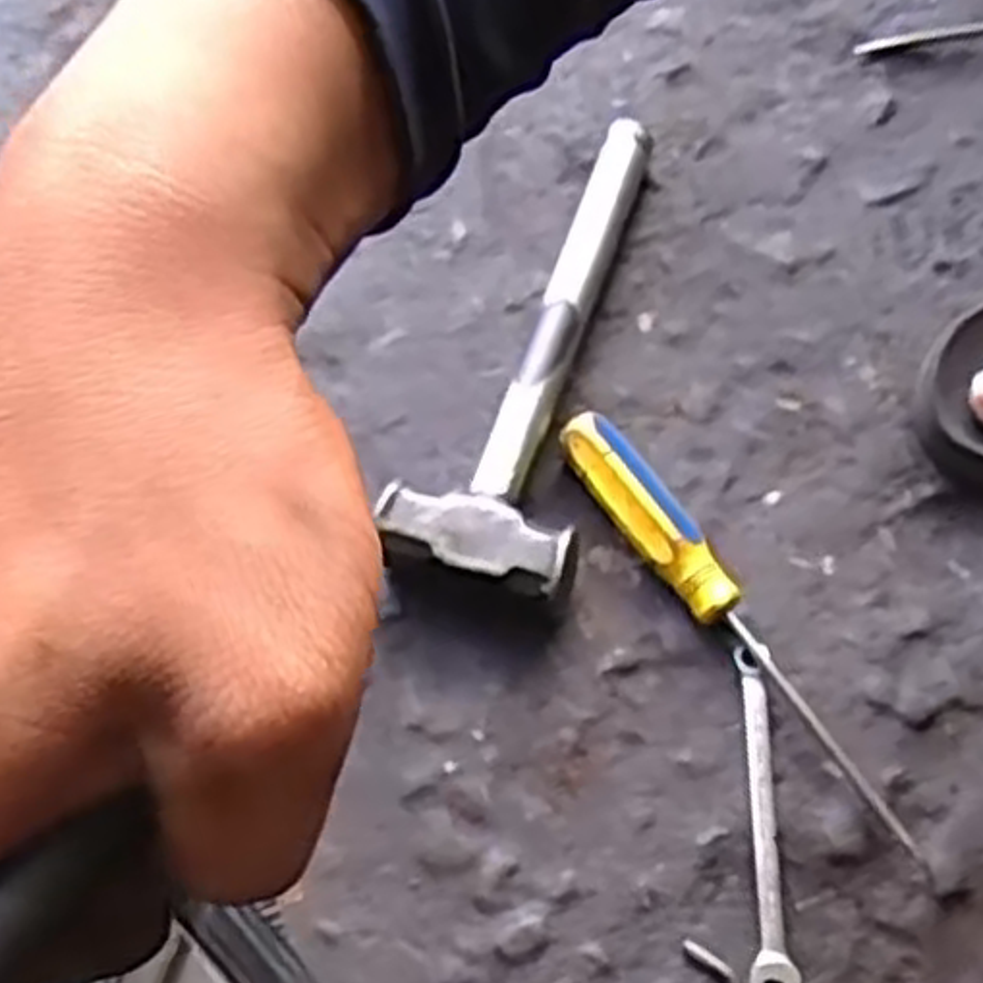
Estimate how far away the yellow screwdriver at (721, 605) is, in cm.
58.9
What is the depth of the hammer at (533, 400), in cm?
64.2
